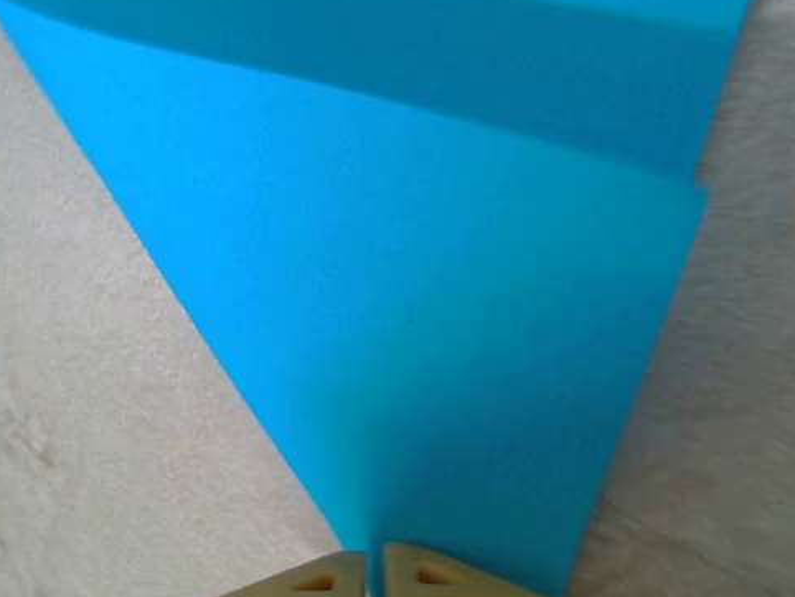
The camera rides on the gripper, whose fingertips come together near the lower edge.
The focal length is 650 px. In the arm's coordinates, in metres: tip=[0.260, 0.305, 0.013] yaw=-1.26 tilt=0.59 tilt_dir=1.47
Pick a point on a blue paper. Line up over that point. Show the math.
Blue paper: at (401, 172)
Going straight down, the gripper lands at: (378, 576)
Error right in the image ≈ 0.006 m
Error up in the image ≈ 0.057 m
Image right, in the arm's axes = (cos(yaw), sin(yaw)) = (cos(-1.26), sin(-1.26)) = (0.306, -0.952)
Image up, in the arm's axes = (-sin(yaw), cos(yaw)) = (0.952, 0.306)
Move = error right × image right + error up × image up = 0.006 × (0.306, -0.952) + 0.057 × (0.952, 0.306) = (0.056, 0.012) m
New position = tip + move = (0.260, 0.305) + (0.056, 0.012) = (0.316, 0.317) m
Distance to move = √(0.056² + 0.012²) = 0.057 m
Already lined up (within 0.02 m)? 0.057 ≥ 0.02, so no
